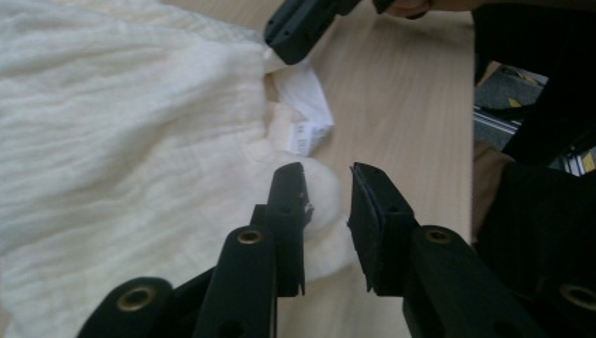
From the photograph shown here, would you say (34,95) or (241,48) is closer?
(34,95)

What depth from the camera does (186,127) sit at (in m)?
0.147

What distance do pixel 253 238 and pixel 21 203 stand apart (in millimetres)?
104

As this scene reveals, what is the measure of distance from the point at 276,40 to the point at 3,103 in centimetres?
12.6

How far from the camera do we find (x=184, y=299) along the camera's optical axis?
0.061m

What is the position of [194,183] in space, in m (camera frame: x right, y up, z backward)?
(-0.048, -0.007, -0.141)

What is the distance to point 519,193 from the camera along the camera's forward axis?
0.865 ft

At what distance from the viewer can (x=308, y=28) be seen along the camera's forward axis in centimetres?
17.1

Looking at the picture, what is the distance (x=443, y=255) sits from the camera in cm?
6.3

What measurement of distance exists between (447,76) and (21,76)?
270 mm

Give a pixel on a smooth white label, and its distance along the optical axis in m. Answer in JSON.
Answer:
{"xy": [309, 117], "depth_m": 0.189}

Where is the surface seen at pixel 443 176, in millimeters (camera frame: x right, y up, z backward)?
(92, -5, -192)

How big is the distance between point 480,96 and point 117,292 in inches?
60.70

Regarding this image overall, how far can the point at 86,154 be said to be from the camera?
0.125 metres

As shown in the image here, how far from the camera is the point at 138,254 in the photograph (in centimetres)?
12.3

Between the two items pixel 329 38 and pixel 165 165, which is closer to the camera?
pixel 165 165

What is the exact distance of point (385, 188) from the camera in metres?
0.085

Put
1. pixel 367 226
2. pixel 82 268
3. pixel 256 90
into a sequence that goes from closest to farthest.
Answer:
pixel 367 226 → pixel 82 268 → pixel 256 90
